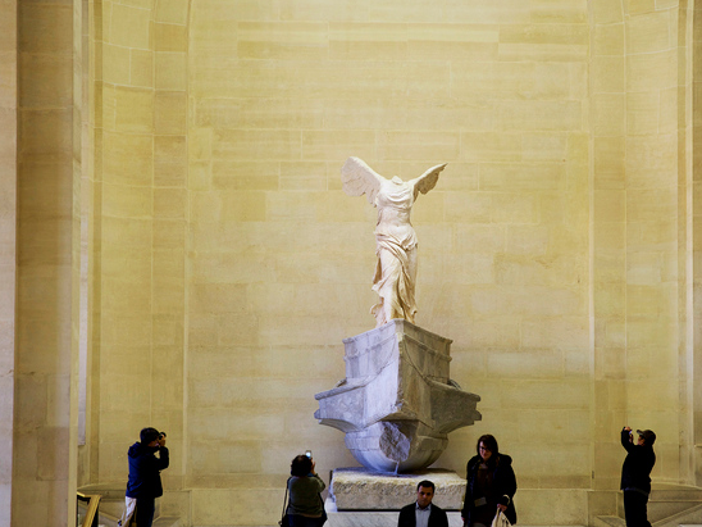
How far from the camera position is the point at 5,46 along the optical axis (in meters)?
9.00

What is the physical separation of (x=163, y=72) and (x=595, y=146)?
5985 mm

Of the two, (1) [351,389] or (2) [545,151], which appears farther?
(2) [545,151]

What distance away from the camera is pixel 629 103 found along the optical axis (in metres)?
14.5

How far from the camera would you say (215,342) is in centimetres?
1473

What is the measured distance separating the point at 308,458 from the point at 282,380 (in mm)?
5215

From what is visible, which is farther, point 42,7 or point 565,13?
point 565,13

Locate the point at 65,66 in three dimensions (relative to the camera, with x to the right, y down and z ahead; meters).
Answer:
(-2.38, -1.65, 9.06)

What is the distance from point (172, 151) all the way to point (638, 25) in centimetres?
658

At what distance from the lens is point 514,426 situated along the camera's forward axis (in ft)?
47.9

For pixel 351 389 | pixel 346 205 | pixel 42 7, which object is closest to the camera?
pixel 42 7

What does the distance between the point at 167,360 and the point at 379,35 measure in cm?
540

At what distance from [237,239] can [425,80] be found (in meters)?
3.46

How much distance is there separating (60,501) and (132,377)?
5.53 m

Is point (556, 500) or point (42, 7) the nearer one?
point (42, 7)

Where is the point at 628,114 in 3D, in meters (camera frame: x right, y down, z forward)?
(3.80, -2.04, 14.49)

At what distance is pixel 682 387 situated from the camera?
1383cm

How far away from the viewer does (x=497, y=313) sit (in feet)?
48.3

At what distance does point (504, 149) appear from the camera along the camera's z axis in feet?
49.0

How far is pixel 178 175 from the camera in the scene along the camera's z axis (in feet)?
47.8

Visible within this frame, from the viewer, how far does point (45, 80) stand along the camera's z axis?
29.7ft

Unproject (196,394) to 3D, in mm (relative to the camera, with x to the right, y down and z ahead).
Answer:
(-2101, 1782, 14625)

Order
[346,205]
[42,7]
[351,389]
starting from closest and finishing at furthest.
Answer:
[42,7] → [351,389] → [346,205]
